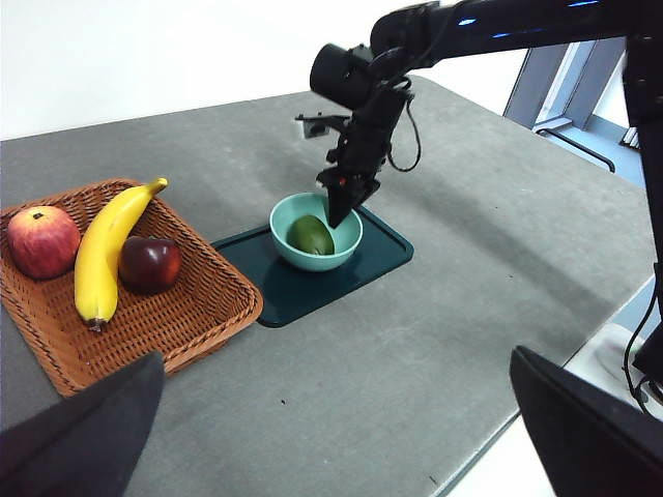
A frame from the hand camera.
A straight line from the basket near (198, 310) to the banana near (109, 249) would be 12 centimetres long.
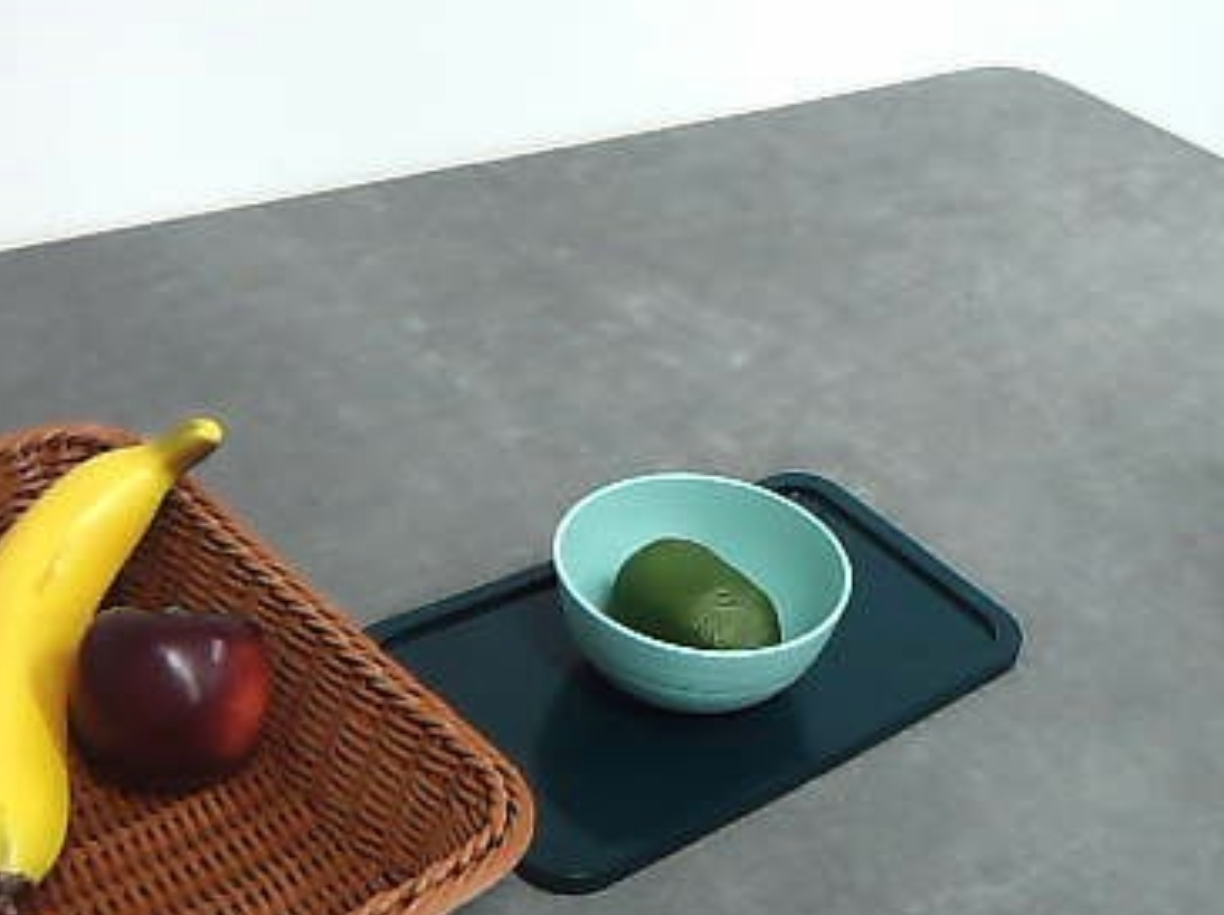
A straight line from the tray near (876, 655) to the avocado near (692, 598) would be 10 centimetres long.
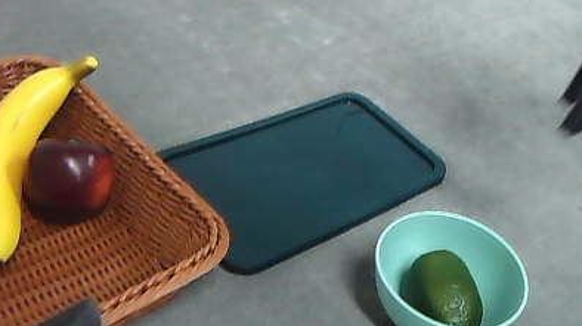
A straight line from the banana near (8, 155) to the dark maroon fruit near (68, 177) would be 6 centimetres long.
